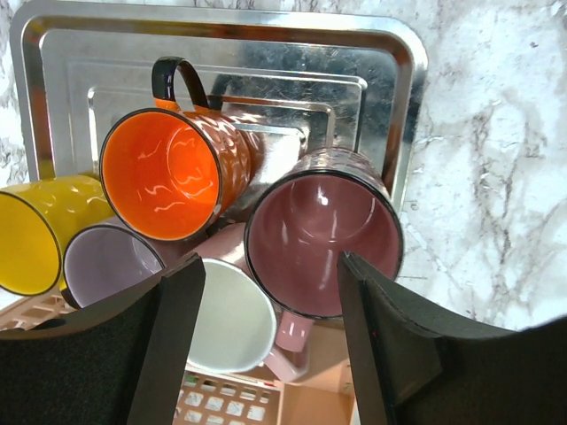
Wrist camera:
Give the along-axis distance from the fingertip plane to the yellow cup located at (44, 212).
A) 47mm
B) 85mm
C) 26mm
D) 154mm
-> B
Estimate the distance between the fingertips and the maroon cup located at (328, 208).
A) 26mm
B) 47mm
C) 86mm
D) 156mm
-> D
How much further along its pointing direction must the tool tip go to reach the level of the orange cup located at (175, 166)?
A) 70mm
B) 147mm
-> B
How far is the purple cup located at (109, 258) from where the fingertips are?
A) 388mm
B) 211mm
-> B
